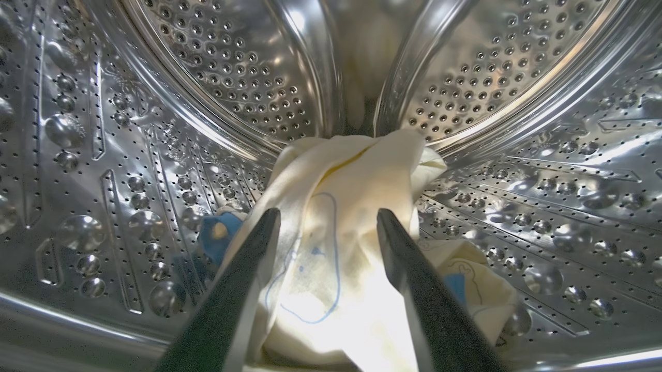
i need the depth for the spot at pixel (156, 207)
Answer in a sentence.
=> The z-distance from the camera to the spot at pixel (156, 207) is 19.0 cm.
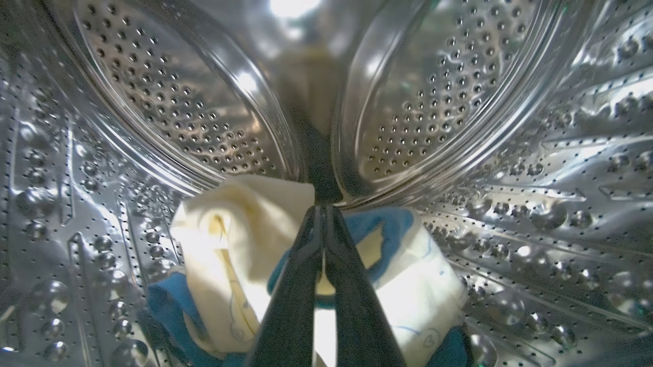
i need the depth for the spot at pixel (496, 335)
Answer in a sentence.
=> The z-distance from the camera to the spot at pixel (496, 335) is 15.9 cm.
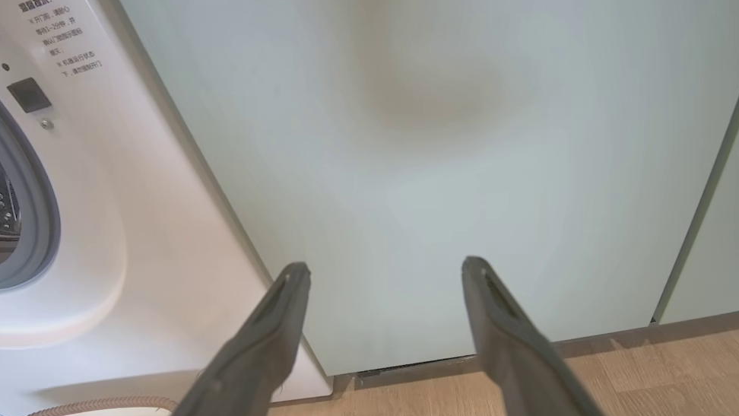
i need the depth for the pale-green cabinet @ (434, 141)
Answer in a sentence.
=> The z-distance from the camera to the pale-green cabinet @ (434, 141) is 28.7 cm.
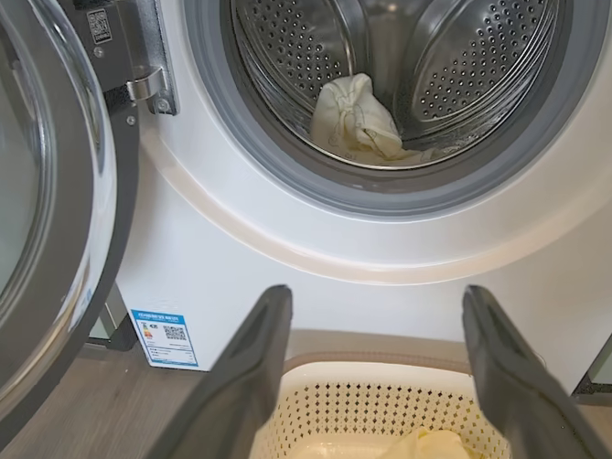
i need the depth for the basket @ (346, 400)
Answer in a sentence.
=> The z-distance from the camera to the basket @ (346, 400) is 56.0 cm.
